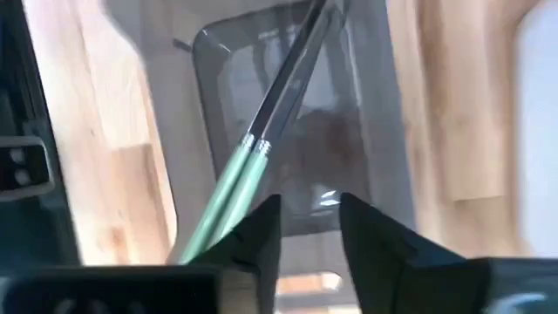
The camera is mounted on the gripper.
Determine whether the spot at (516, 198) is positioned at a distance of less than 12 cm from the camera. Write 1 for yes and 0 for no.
0
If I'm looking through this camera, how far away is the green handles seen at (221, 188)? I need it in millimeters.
Around 159 mm
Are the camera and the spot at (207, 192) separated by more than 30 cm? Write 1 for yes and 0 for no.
0
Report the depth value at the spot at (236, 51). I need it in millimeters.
Around 216 mm
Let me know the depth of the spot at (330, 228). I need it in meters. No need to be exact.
Around 0.22 m
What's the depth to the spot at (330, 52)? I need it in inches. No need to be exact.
Around 8 in
